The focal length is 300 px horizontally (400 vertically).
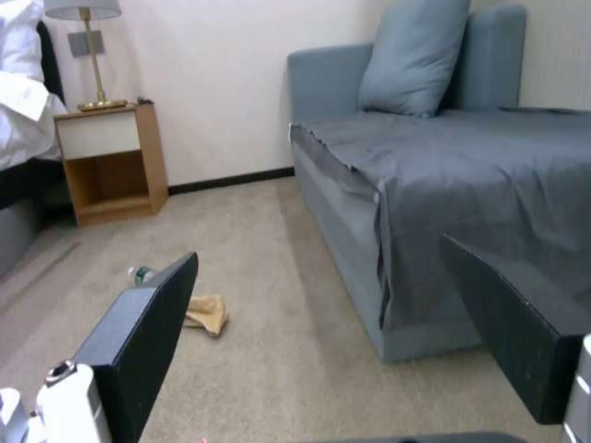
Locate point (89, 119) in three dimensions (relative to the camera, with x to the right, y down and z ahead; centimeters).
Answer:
(-100.4, -36.1, 147.1)

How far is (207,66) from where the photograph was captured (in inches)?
71.32

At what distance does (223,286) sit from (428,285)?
0.638 meters

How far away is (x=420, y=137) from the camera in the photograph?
2.607 feet

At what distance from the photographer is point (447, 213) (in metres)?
0.496

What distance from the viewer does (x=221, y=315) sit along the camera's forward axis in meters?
0.767

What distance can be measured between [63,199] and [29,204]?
0.371 meters

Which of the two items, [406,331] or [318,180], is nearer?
[406,331]

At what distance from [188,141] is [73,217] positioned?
2.383 ft

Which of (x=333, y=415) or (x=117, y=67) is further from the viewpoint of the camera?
(x=117, y=67)

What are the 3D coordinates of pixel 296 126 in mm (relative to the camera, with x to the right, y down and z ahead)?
(6, -308, 1362)

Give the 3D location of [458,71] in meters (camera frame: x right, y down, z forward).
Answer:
(0.664, -0.449, 1.226)

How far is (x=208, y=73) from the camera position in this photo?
1.822 metres

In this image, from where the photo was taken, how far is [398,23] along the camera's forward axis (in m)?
1.382

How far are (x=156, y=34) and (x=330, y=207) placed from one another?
149.1cm

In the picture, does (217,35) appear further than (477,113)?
Yes

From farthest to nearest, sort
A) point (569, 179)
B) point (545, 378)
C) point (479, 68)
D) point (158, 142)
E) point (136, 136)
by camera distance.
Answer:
point (158, 142) → point (136, 136) → point (479, 68) → point (569, 179) → point (545, 378)

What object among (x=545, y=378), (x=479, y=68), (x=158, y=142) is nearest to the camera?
(x=545, y=378)

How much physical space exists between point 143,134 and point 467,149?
59.93 inches

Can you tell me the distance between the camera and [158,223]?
151.1 cm

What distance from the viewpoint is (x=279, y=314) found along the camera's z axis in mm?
810

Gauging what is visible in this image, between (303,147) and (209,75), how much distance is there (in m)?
0.932

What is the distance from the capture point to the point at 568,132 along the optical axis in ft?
2.214
